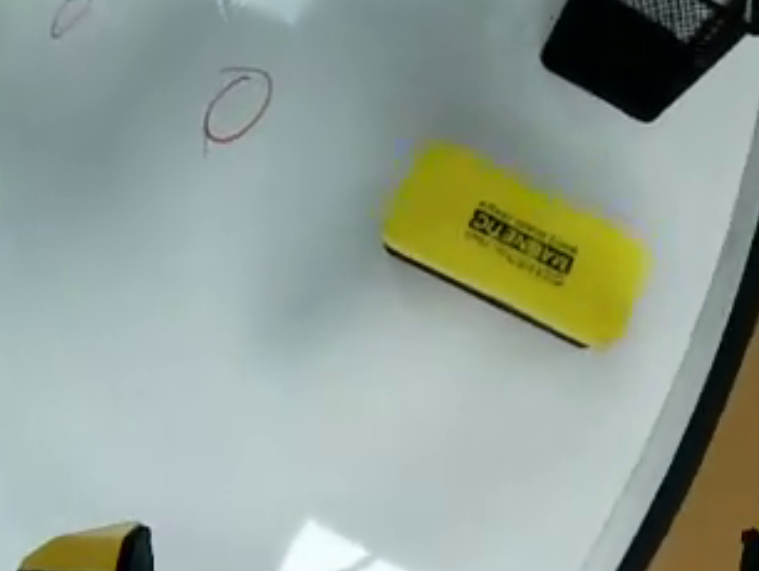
- Not the length, the width: how wide is the yellow eraser at (509,242) (millimetres)? Just the number.
= 51
- What's the range from the camera to the yellow eraser at (509,242) (millimetres)? Just the number.
= 210
- What would a ruler say the yellow eraser at (509,242) is, lengthwise (millimetres)? Just the number.
= 109
